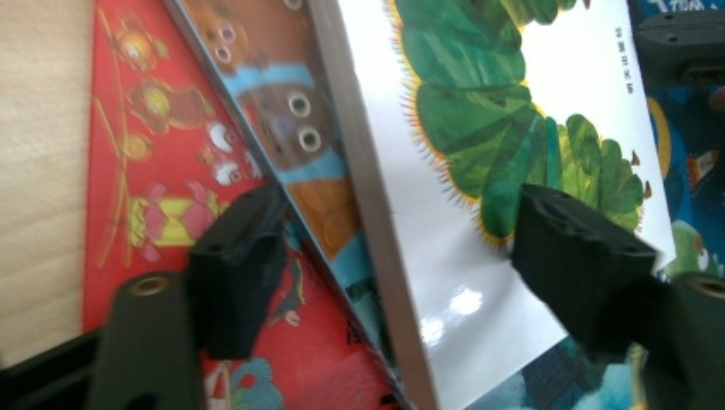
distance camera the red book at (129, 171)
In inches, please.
Approx. 3.6in.
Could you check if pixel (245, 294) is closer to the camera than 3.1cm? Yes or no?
No.
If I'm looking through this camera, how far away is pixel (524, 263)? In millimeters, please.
Approx. 87mm.
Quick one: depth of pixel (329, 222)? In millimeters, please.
Approx. 105mm.
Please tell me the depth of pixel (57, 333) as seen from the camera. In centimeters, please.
Approx. 9.2cm.
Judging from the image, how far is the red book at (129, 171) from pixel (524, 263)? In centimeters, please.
Approx. 9.8cm.
